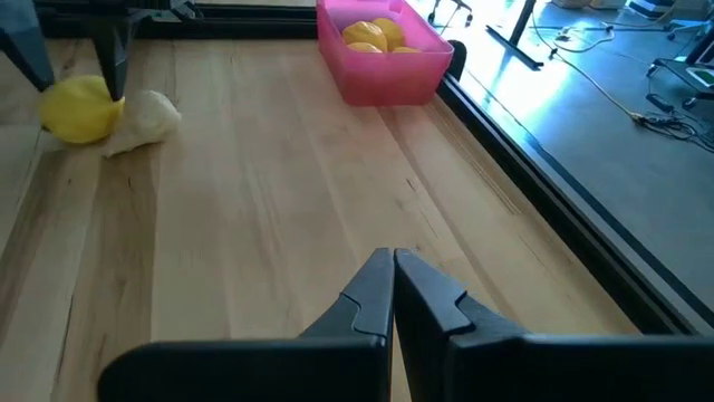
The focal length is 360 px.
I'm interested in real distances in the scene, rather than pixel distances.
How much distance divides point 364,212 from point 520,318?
141mm

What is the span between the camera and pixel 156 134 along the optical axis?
12.58 inches

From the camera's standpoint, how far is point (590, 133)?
2.24 meters

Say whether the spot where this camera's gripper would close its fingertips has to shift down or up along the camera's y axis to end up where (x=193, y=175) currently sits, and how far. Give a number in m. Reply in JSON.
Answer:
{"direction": "up", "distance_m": 0.041}

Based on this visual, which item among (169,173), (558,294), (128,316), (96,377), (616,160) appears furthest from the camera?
(616,160)

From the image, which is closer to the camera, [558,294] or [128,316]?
[128,316]

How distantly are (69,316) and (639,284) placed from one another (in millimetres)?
384

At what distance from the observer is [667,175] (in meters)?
2.02

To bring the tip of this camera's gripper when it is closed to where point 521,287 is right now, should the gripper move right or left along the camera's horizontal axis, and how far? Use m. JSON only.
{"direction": "right", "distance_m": 0.108}

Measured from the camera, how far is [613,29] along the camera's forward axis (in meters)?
3.74

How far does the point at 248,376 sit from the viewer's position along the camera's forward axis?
3.5cm

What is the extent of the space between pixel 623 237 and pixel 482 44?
2.09 metres

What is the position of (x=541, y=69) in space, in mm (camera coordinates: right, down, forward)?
(1397, -1045, 2845)

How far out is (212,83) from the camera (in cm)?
40.8

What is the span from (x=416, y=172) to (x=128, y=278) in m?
0.25

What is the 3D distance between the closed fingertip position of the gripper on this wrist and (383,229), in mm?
184

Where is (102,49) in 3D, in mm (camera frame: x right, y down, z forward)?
(-199, -115, 271)

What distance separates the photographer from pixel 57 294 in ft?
0.71

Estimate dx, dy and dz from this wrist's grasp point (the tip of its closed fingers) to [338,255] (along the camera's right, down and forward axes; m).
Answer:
(-0.030, 0.021, 0.160)

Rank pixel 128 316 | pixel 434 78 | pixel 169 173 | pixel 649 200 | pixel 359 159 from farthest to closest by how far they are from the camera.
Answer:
1. pixel 649 200
2. pixel 434 78
3. pixel 359 159
4. pixel 169 173
5. pixel 128 316

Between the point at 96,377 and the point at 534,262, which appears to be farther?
the point at 534,262

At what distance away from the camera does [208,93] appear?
39.2 centimetres

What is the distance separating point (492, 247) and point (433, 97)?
9.16 inches

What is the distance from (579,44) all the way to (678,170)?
71.52 inches

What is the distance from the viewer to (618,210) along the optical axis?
1.74 meters

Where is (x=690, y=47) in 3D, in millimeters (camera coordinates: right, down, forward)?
(3150, -1499, 3485)
